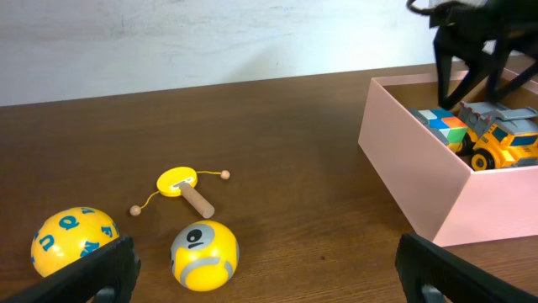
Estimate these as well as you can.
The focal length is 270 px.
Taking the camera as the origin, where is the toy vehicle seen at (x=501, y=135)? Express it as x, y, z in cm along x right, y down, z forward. (27.1, -1.9, 31.7)
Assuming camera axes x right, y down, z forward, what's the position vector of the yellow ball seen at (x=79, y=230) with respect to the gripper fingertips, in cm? (-15.7, 3.1, 12.8)
